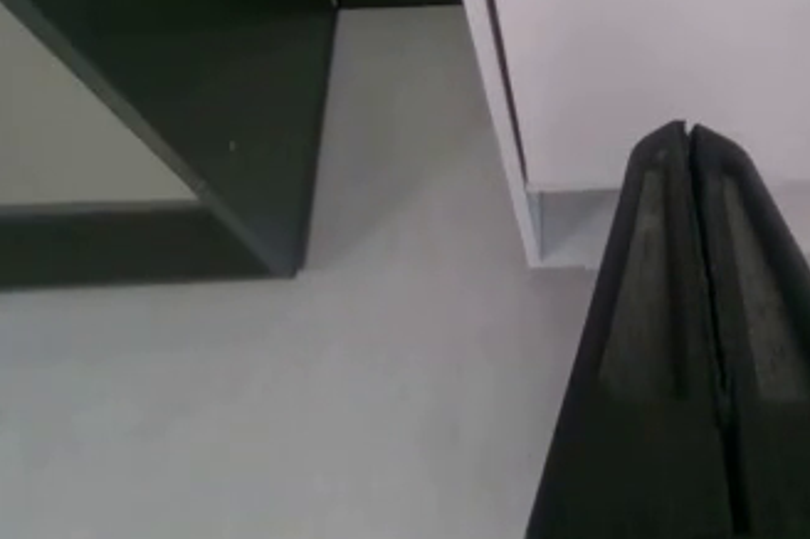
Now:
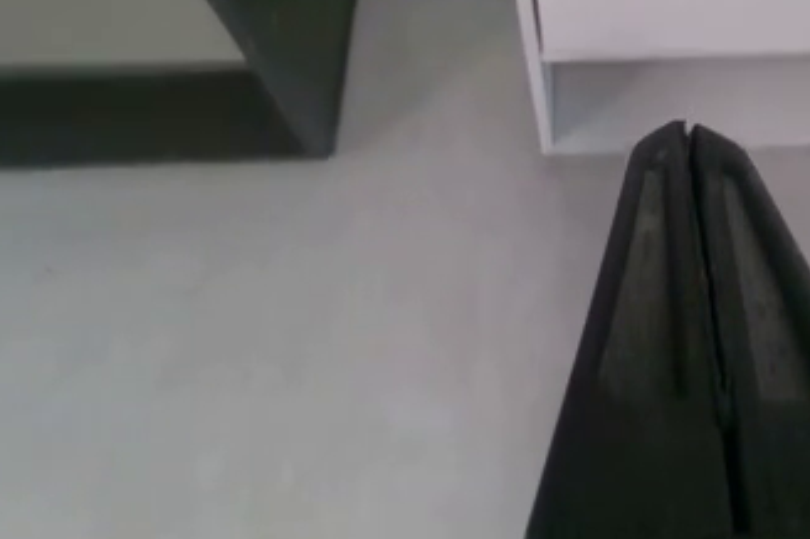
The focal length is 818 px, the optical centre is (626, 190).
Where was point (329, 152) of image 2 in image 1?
[298, 268]
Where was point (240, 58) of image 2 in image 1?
[192, 197]
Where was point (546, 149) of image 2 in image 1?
[533, 265]
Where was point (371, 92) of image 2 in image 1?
[343, 197]
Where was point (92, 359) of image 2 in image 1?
[37, 512]
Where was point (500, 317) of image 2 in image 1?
[485, 455]
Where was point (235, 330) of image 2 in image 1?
[196, 475]
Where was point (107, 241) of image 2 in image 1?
[55, 373]
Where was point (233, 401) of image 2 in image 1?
out of view
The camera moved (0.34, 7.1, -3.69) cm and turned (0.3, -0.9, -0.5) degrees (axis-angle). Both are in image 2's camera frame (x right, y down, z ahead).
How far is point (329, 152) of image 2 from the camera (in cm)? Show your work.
Same point in image 1: (298, 268)
Lens distortion: small
With the camera's turn undone = (298, 268) rotated by (-0.3, 0.9, 0.5) degrees = (312, 269)
Disparity in y = 269 - 152 = 117 px
Pixels from centre = 269 - 190 = 79 px
Depth = (focal length × move down - pixels from centre × move ahead) / disparity = (818 × 7.1 - 79 × (-3.69)) / 117 = (5807.8 - (-291.51)) / 117 = 6099.31 / 117 = 52.1 cm
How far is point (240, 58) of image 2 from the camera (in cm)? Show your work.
Same point in image 1: (192, 197)
Lens distortion: small
With the camera's turn undone = (192, 197) rotated by (-0.3, 0.9, 0.5) degrees = (208, 198)
Disparity in y = 198 - 58 = 140 px
Pixels from centre = 198 - 190 = 8 px
Depth = (focal length × move down - pixels from centre × move ahead) / disparity = (818 × 7.1 - 8 × (-3.69)) / 140 = (5807.8 - (-29.52)) / 140 = 5837.32 / 140 = 41.7 cm
